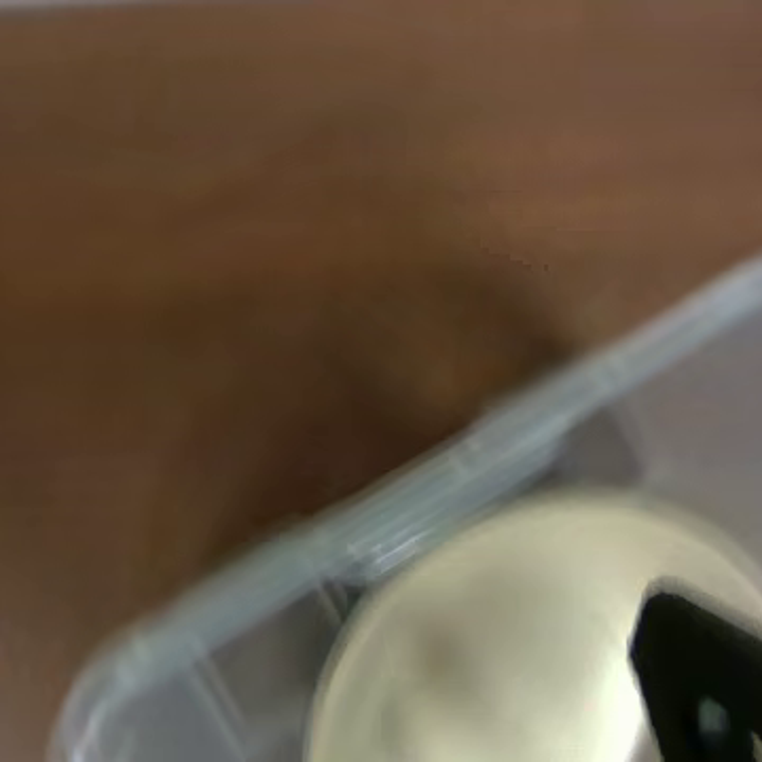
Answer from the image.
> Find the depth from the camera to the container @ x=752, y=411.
approximately 14.1 inches
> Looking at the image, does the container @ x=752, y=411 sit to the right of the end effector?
yes
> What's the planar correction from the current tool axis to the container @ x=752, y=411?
right 9.1 inches; down 3.9 inches
